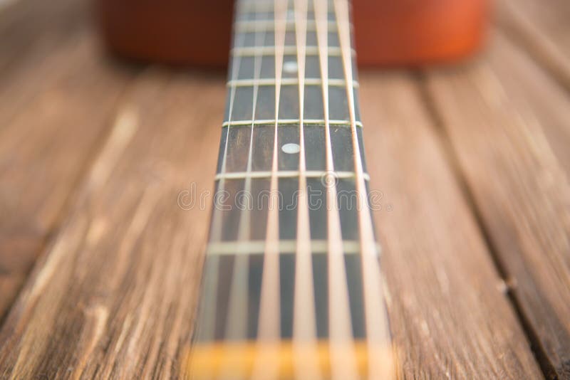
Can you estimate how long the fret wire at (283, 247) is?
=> The estimated length of the fret wire at (283, 247) is 4.4 cm.
